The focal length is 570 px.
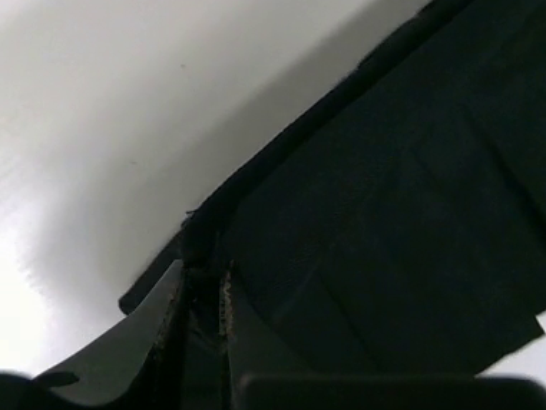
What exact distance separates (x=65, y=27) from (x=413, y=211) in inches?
9.41

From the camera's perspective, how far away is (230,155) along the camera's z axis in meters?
0.342

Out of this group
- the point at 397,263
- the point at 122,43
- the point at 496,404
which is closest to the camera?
the point at 496,404

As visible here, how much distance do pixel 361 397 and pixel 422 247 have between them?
34.7cm

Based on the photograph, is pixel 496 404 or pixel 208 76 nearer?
pixel 496 404

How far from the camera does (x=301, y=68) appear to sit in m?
0.357

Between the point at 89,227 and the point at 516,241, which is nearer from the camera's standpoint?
the point at 89,227

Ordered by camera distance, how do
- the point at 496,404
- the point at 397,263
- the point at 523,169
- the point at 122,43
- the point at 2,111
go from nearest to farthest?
the point at 496,404
the point at 2,111
the point at 122,43
the point at 397,263
the point at 523,169

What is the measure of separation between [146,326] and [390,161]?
0.278 meters

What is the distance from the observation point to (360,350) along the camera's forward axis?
13.92 inches

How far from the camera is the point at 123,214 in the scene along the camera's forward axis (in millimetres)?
322

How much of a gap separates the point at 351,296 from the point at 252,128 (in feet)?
0.393

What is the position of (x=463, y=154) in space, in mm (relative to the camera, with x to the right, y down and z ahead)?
(124, -33, 379)

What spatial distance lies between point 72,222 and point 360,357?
0.192m

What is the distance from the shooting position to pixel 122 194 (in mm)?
322

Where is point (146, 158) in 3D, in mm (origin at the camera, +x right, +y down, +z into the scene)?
(-74, -27, 326)

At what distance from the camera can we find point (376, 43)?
37.3cm

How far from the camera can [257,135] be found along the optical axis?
34.7 centimetres

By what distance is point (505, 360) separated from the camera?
1.304 ft

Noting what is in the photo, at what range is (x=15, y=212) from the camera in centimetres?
30.3

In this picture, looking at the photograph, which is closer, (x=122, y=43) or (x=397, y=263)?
(x=122, y=43)

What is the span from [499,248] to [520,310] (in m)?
0.046

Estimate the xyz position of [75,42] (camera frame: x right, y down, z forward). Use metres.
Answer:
(-0.113, -0.093, 0.314)
